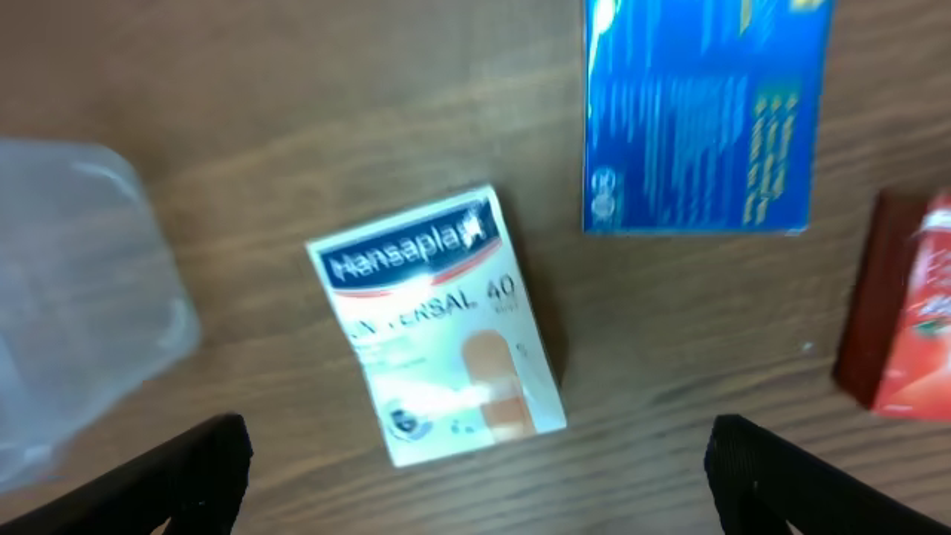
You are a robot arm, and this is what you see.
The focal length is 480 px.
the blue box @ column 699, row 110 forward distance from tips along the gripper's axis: 4.3 in
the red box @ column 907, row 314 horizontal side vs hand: Right
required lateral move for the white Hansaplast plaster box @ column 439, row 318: Left
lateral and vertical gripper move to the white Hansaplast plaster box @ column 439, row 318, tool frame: 0.5 in to the left, 1.1 in down
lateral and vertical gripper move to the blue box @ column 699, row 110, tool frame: 3.2 in to the right, 2.0 in up
